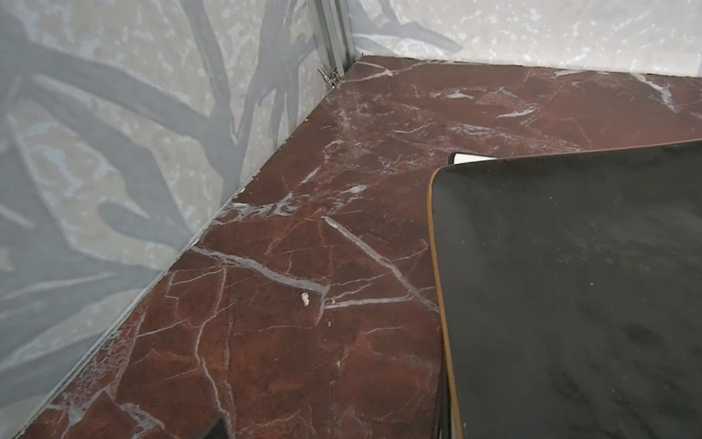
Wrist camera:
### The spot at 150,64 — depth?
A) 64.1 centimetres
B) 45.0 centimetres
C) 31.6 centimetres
C)

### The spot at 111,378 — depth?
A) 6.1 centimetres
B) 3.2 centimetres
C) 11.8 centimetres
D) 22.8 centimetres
D)

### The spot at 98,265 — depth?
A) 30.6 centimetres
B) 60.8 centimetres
A)

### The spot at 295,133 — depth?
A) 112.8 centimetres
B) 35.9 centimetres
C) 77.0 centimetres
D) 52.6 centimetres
B)

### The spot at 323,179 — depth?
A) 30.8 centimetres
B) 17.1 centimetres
A)

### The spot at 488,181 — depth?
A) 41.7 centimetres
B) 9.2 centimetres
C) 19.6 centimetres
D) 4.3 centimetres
C)

